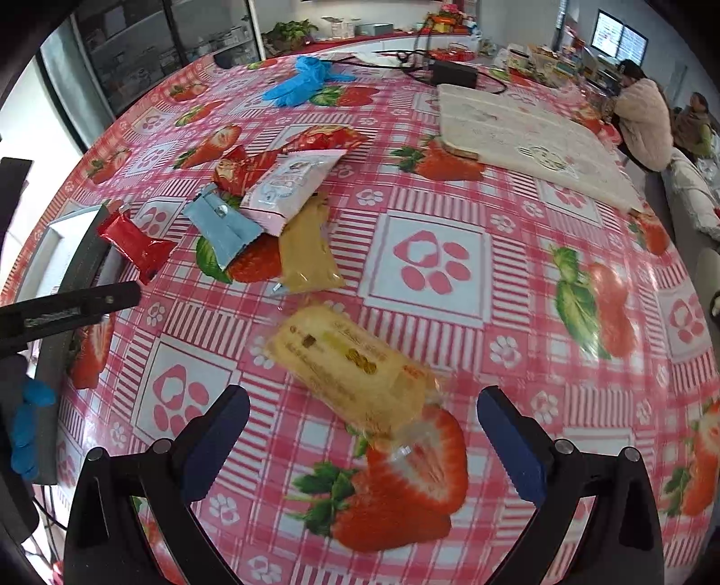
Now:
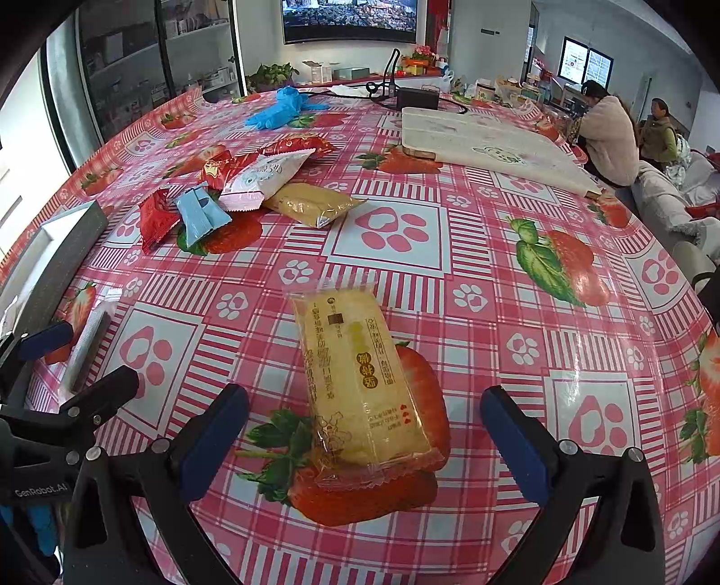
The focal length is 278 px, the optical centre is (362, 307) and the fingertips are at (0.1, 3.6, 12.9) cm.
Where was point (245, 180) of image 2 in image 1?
[264, 196]
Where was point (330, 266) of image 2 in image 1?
[368, 310]
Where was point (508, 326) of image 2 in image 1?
[535, 383]
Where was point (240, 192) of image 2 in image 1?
[260, 210]
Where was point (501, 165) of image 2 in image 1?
[546, 173]
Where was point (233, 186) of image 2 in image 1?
[252, 201]
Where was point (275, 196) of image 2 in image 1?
[299, 215]
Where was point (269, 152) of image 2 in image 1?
[290, 149]
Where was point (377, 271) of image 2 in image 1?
[416, 319]
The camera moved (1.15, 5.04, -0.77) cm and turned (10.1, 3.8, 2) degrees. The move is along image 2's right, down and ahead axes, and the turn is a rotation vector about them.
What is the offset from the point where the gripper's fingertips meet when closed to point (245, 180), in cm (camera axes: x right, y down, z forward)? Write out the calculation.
In image 1: (264, 196)
Lens distortion: too large to triangulate
Depth ≈ 17.1 cm
Right of the camera ≈ -8.3 cm
Down from the camera ≈ -9.1 cm
Offset = (right, down, depth) − fingertips = (-8.3, -9.1, 17.1) − (0.1, 3.6, 12.9) = (-8.4, -12.7, 4.2) cm
Is that point where the fingertips would close? no
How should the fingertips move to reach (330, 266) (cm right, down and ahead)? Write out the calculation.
In image 1: (368, 310)
Lens distortion: small
Corrected for the turn = (368, 310) rotated by (-10.1, -3.8, -2) degrees = (350, 360)
Shift in y = 360 − 266 = 94 px
Pixels from centre = 360 − 307 = 53 px
Depth = (focal length × move down − pixels from centre × move ahead) ÷ shift = (278 × 5.04 − 53 × (-0.77)) ÷ 94 = (1401.12 − (-40.81)) ÷ 94 = 1441.93 ÷ 94 = 15.3 cm
Right of the camera = (x − centre x) × depth ÷ focal length = (330 − 362) × 15.3 ÷ 278 = -1.8 cm
Down from the camera = (y − centre y) × depth ÷ focal length = (266 − 307) × 15.3 ÷ 278 = -2.3 cm
Offset = (right, down, depth) − fingertips = (-1.8, -2.3, 15.3) − (0.1, 3.6, 12.9) = (-1.9, -5.9, 2.4) cm
Is that point where the fingertips would close? no
